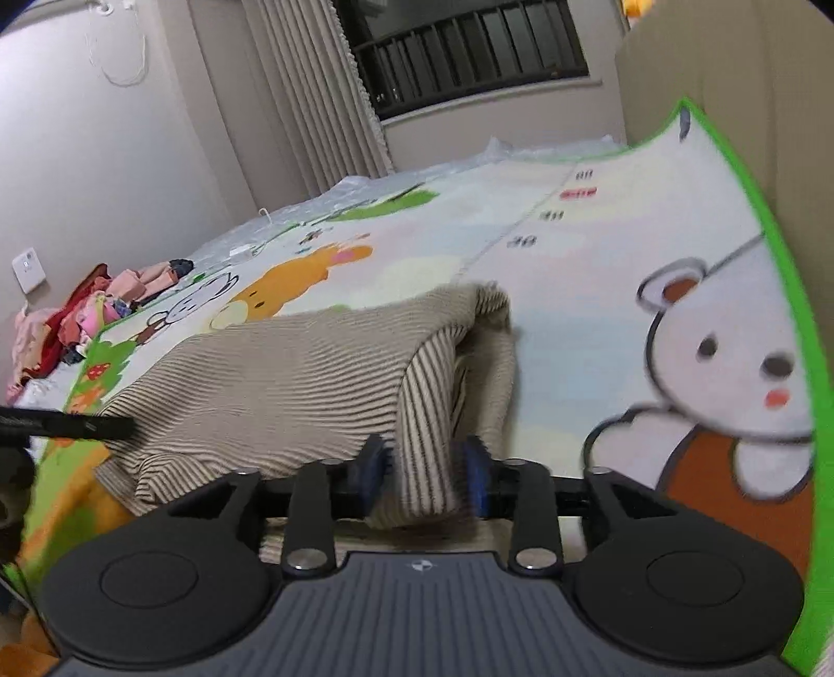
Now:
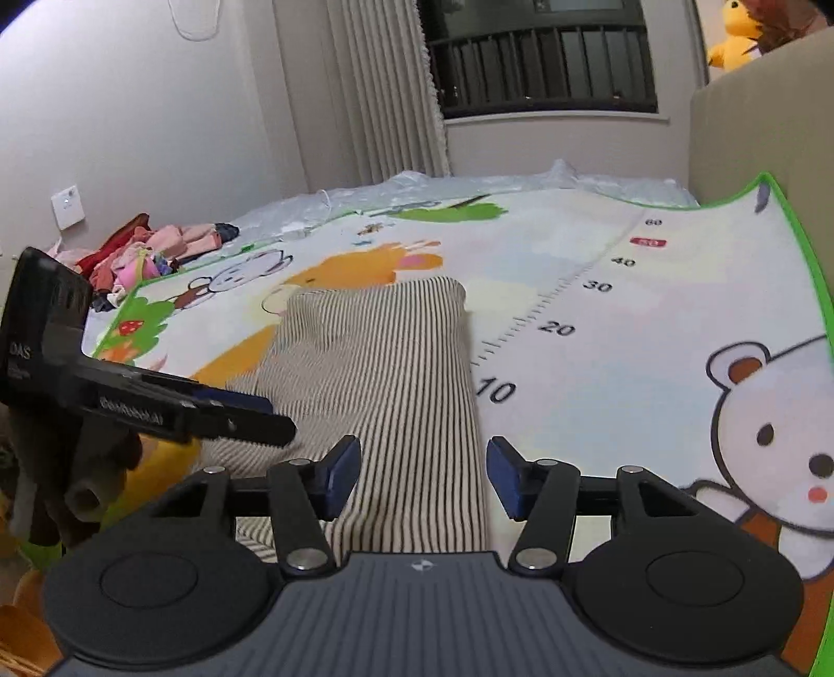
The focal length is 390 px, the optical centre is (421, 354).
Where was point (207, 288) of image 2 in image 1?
[164, 321]
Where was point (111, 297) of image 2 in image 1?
[80, 348]
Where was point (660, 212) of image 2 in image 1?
[590, 164]
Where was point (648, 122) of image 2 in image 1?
[581, 87]
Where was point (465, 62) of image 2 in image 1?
[392, 61]
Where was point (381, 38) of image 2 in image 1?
[307, 53]
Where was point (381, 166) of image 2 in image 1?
[327, 180]
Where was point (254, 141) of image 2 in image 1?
[198, 175]
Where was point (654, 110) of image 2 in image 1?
[586, 74]
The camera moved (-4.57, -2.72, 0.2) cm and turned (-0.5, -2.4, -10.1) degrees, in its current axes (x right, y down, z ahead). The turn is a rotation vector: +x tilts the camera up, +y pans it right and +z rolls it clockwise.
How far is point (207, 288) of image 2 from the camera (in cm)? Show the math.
Match in image 1: (164, 321)
Lens distortion: too large to triangulate
Estimated depth ≈ 66.6 cm
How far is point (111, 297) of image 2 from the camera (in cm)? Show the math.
Match in image 1: (80, 348)
Lens distortion: too large to triangulate
Estimated depth ≈ 77.1 cm
